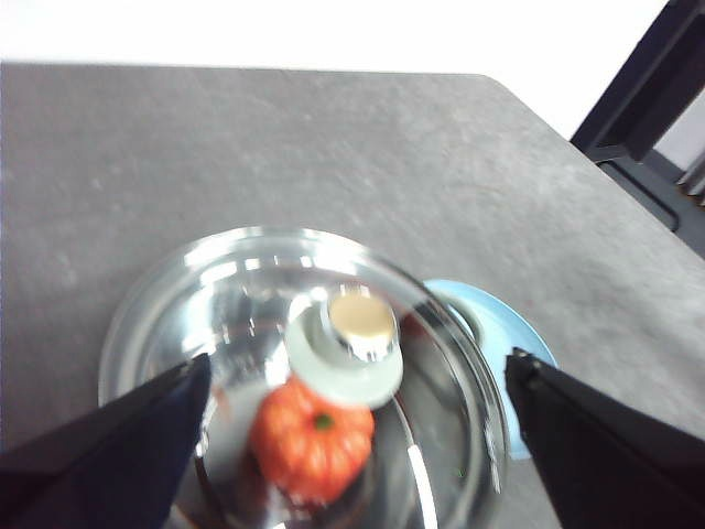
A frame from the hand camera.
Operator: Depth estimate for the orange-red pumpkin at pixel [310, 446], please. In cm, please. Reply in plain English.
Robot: I'd estimate 30.4 centimeters.
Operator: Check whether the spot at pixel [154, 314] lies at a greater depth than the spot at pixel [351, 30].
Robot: no
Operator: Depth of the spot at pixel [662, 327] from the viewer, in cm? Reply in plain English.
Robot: Estimated at 70.3 centimeters.
